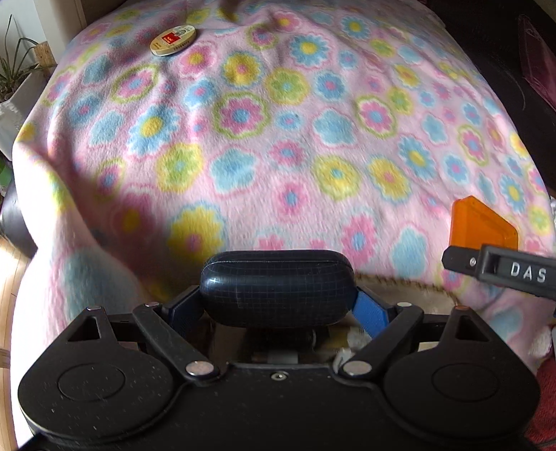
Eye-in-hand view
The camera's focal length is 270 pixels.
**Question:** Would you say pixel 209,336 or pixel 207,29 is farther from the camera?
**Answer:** Farther: pixel 207,29

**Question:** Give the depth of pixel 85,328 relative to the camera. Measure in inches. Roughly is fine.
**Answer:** Approximately 3 in.

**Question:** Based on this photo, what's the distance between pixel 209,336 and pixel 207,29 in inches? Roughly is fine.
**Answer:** I'd say 17 in.

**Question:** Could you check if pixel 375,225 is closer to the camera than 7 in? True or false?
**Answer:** false

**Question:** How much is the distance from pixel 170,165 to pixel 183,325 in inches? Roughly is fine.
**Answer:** About 7 in apart.

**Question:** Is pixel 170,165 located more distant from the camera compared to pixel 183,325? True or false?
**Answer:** true

